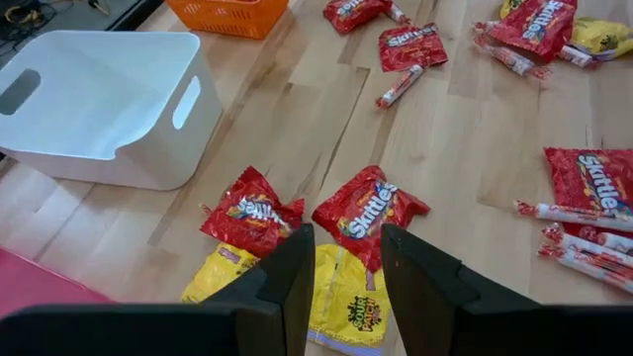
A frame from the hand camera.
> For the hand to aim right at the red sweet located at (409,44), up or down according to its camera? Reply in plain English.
Up in the wrist-cam view.
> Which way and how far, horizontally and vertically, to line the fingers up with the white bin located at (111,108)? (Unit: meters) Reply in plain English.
0.254 metres to the left and 0.009 metres up to line up with the white bin located at (111,108).
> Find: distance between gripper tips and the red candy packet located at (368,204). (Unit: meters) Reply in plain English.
Around 0.164 metres to the red candy packet located at (368,204).
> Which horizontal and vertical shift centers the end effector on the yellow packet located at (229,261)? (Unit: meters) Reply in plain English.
Adjust 0.080 metres to the left and 0.088 metres down.
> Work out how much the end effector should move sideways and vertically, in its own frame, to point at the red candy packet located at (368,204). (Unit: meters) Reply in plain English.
The sideways and vertical offset from the gripper's axis to the red candy packet located at (368,204) is 0.031 metres to the right and 0.055 metres down.
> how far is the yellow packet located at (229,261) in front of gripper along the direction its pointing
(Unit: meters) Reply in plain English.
Still 0.115 metres.
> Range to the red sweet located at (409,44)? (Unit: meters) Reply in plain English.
0.372 metres or so.
